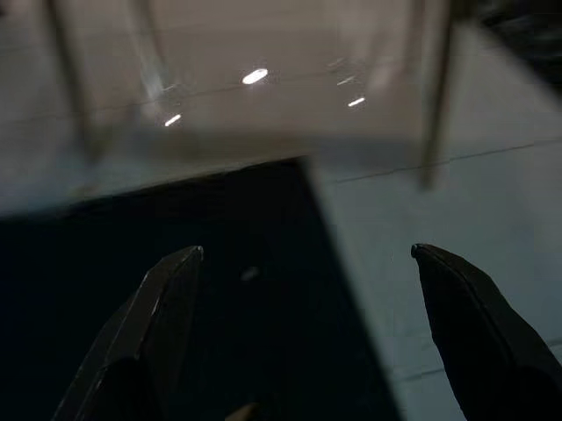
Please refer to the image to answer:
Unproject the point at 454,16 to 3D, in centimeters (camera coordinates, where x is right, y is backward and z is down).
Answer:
(37.1, -77.0, -41.1)

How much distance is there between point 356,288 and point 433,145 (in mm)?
425

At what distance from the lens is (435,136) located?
925 mm

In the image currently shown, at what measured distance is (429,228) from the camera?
3.180ft

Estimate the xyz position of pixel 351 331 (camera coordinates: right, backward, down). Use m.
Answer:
(0.162, -0.831, 0.287)

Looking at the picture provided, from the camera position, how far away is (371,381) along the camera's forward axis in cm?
77.2

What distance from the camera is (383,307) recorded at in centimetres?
85.9

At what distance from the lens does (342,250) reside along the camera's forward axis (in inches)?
37.24

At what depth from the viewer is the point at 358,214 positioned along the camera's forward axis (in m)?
1.008

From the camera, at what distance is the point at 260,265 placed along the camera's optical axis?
36.50 inches

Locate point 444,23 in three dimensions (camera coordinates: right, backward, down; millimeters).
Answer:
(358, -786, -405)

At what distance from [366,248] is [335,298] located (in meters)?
0.163

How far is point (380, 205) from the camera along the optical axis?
1023 mm

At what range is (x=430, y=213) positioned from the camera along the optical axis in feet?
3.272
